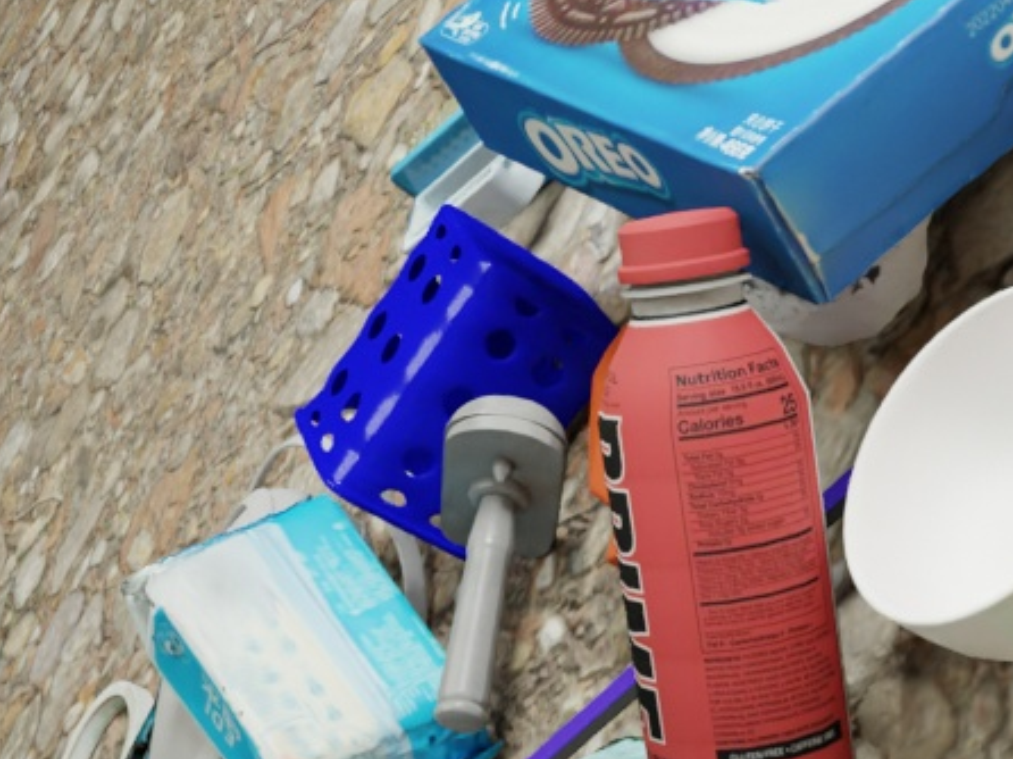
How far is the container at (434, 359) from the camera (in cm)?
87.1
